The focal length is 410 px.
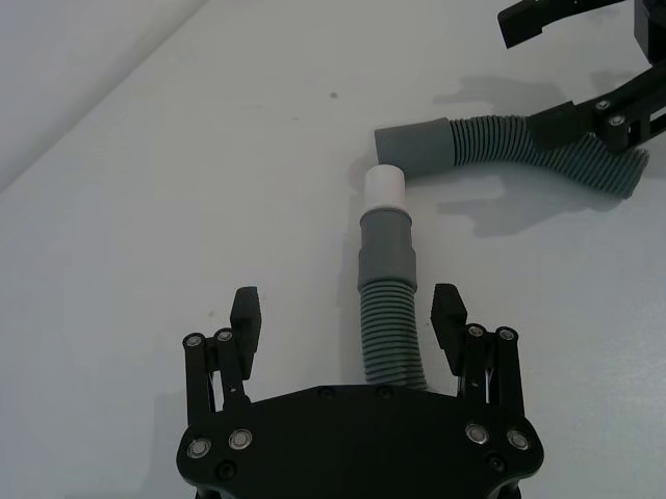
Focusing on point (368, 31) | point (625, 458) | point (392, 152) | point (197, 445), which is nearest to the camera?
point (197, 445)

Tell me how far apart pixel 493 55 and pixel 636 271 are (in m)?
0.181

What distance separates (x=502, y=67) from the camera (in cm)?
28.6

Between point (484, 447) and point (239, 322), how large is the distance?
0.311 feet

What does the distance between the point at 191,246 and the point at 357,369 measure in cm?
14.2

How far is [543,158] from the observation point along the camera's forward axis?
8.83 inches

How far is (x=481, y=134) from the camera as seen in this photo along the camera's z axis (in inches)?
8.91

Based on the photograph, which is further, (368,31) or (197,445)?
(368,31)

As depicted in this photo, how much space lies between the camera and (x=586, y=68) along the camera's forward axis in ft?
0.873

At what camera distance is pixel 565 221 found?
8.60 inches

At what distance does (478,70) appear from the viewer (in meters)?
0.290

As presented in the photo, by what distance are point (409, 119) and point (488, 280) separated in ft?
0.434

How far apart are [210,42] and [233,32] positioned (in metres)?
0.025

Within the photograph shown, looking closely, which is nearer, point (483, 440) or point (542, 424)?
point (483, 440)

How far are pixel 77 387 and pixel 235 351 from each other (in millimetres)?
162

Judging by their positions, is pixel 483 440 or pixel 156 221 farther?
pixel 156 221

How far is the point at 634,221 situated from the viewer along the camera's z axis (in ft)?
0.686

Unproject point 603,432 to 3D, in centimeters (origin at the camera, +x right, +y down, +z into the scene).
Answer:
(11.3, 7.6, 16.8)

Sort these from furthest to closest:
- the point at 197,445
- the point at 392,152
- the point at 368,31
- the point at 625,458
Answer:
the point at 368,31
the point at 392,152
the point at 625,458
the point at 197,445

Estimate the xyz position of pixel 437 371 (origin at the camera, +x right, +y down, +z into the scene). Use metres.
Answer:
(0.051, 0.058, 0.198)

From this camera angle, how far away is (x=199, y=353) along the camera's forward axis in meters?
0.143

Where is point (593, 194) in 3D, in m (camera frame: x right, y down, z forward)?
(0.143, -0.031, 0.222)

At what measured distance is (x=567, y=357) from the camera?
7.32 inches
